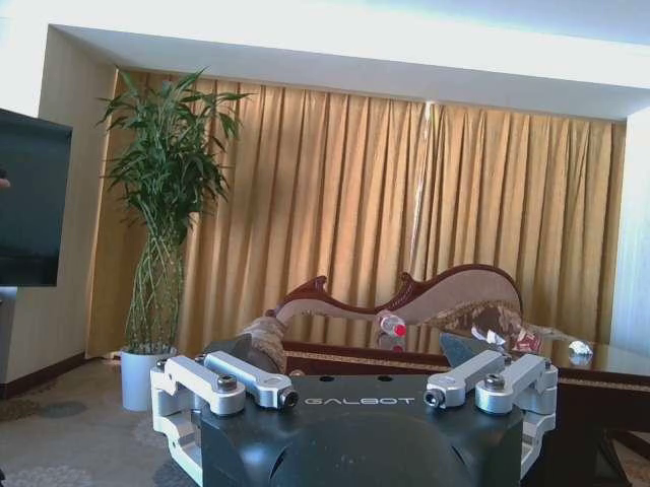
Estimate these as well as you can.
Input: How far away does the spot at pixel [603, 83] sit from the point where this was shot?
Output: Approx. 244 cm.
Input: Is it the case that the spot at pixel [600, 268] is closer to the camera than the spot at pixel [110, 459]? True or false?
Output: False.
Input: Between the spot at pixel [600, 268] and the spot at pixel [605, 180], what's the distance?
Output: Approx. 73 cm.
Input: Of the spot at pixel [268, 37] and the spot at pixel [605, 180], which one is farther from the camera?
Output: The spot at pixel [605, 180].
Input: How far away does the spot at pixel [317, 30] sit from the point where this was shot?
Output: Approx. 242 cm.
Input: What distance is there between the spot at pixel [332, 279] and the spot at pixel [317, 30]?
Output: Approx. 176 cm.
